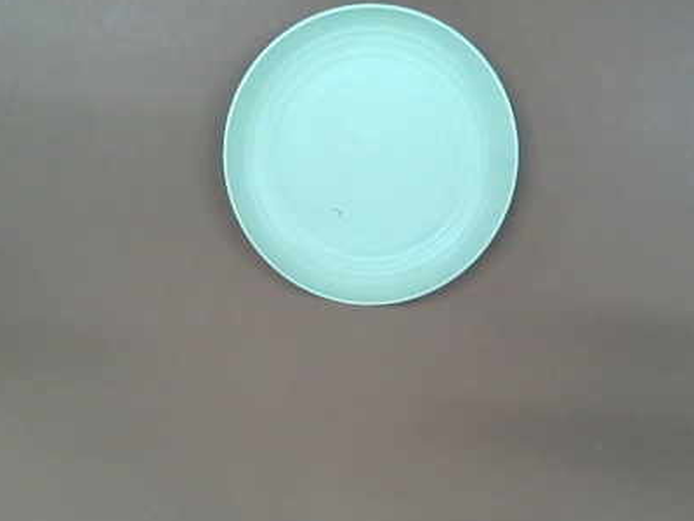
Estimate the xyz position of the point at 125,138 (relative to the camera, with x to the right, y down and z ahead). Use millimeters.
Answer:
(-179, -98, 555)

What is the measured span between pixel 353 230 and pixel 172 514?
32.4 cm

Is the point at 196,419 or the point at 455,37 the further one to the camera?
the point at 196,419

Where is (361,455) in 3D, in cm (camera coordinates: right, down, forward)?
(1.3, 17.7, 59.6)

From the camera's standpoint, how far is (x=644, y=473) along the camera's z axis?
0.58 meters

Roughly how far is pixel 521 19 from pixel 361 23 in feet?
0.40

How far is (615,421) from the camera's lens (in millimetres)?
573

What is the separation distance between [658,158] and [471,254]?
16.3cm

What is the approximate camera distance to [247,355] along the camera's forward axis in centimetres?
58.5

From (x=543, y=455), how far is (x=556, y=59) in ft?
1.09

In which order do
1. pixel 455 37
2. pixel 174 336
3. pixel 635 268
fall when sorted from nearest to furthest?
pixel 455 37 → pixel 635 268 → pixel 174 336

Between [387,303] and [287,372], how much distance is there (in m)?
0.11

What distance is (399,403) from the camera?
22.98 inches

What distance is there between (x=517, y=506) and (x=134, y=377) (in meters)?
0.37

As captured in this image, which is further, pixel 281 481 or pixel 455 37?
pixel 281 481

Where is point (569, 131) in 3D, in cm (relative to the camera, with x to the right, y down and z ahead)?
(17.4, -10.0, 52.9)

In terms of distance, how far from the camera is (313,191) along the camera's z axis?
21.57 inches

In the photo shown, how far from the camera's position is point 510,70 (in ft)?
1.72

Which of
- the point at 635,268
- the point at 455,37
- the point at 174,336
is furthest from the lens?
the point at 174,336

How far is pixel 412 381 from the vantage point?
579 mm

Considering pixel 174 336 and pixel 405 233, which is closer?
pixel 405 233

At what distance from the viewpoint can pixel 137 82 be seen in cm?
54.5

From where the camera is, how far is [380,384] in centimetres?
58.2
